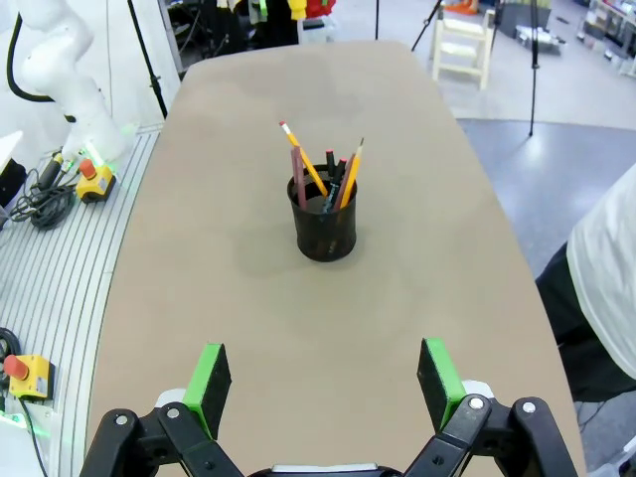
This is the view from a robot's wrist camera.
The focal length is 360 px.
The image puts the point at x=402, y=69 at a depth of 77.8 cm.
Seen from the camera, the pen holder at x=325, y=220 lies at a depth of 41.2 cm.
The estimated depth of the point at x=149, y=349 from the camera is 41.8 cm.
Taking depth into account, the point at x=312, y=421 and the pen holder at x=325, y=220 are 22.6 cm apart.
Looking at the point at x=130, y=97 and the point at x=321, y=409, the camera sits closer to the point at x=321, y=409.
